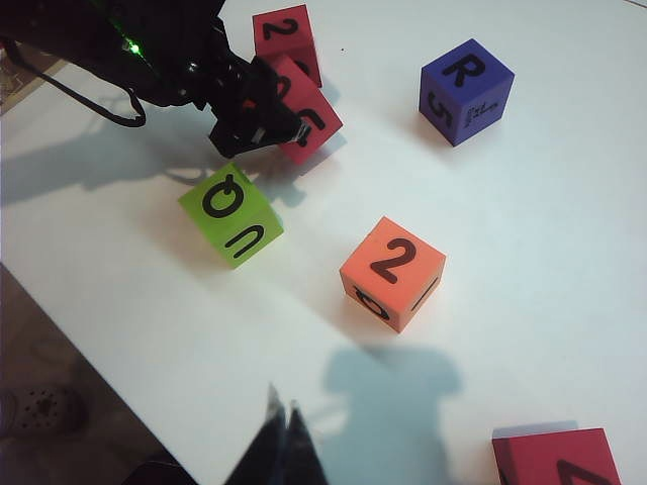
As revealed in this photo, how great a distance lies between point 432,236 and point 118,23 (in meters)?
0.250

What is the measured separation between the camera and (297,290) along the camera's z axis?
0.356 metres

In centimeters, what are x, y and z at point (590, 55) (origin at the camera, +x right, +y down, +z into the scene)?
(23.4, -16.6, 41.2)

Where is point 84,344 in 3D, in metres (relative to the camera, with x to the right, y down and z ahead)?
(-0.192, 0.081, 0.362)

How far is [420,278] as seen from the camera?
29.4cm

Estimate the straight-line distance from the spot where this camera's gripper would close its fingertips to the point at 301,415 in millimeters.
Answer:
237

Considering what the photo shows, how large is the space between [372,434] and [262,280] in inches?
5.49

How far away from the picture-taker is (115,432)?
1.095 m

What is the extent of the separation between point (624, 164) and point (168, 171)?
383 mm

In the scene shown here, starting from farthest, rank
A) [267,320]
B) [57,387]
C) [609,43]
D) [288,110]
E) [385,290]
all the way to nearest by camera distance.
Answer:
[57,387] → [609,43] → [267,320] → [288,110] → [385,290]

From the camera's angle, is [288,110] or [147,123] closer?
[288,110]

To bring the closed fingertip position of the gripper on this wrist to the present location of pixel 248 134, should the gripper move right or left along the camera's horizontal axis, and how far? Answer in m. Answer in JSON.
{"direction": "left", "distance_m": 0.042}

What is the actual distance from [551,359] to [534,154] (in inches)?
6.53

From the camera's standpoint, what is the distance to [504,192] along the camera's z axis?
36.8 cm

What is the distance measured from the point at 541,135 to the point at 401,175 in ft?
0.393

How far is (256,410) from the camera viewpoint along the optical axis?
0.323 metres

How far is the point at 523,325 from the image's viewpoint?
12.72 inches

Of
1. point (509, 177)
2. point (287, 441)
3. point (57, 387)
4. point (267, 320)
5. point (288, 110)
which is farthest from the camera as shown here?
point (57, 387)

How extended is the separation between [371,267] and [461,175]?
5.21 inches

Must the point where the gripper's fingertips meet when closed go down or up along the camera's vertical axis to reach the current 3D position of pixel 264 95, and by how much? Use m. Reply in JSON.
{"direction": "up", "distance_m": 0.124}

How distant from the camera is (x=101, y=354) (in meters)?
0.355

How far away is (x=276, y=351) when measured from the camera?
338 millimetres

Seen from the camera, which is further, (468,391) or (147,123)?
(147,123)

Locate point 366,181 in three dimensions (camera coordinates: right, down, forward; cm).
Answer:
(3.1, -5.0, 38.8)

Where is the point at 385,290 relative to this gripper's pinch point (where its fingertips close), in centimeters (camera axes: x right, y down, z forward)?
(4.5, -0.5, 19.8)

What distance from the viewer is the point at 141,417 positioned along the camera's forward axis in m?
0.332
